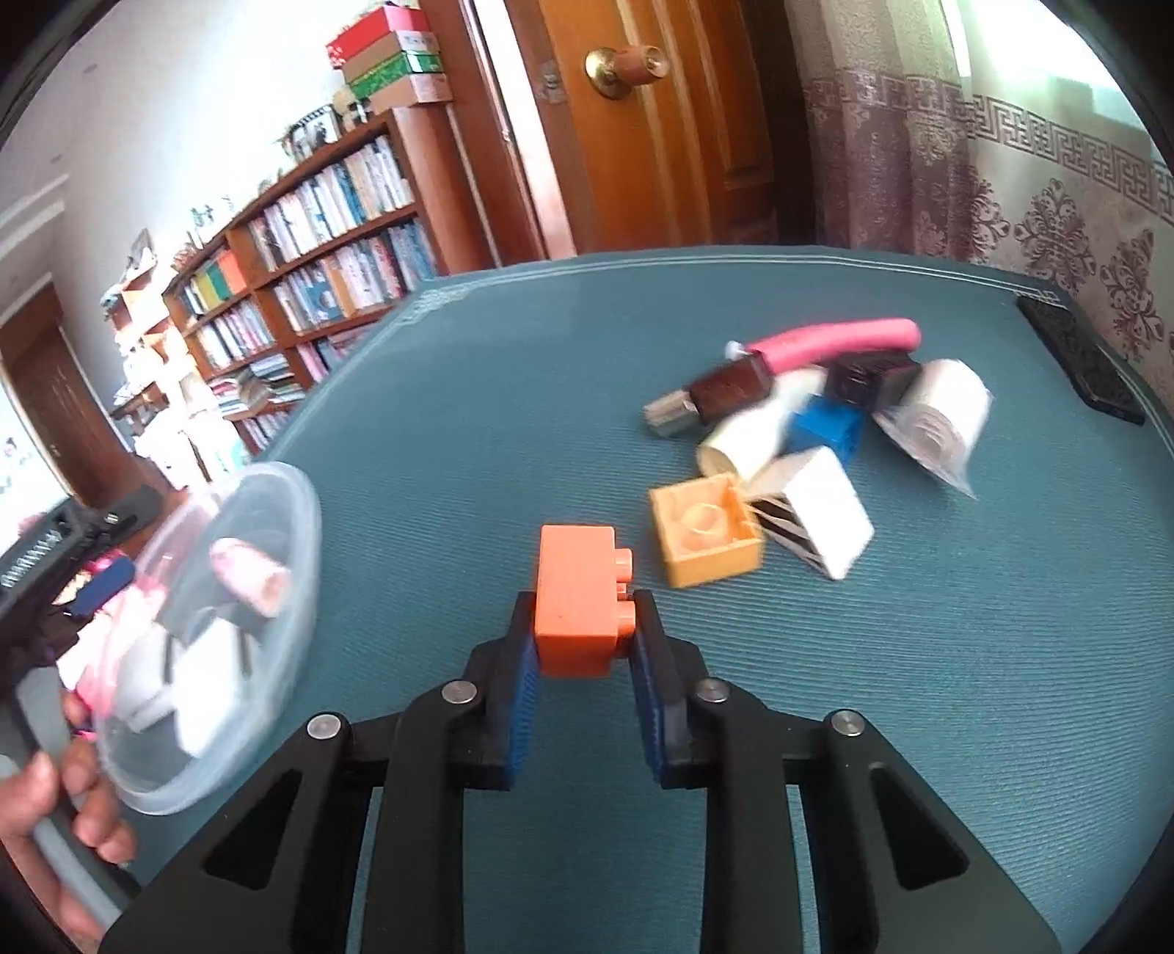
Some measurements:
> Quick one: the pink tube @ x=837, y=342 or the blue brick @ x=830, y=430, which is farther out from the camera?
pink tube
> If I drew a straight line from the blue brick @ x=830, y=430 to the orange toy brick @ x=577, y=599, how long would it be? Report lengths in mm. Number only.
113
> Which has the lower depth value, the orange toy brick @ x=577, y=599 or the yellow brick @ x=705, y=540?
orange toy brick
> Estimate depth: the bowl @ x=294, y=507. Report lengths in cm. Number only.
19.2
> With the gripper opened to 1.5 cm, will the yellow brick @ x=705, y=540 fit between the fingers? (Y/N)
N
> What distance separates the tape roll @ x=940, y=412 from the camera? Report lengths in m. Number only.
0.132
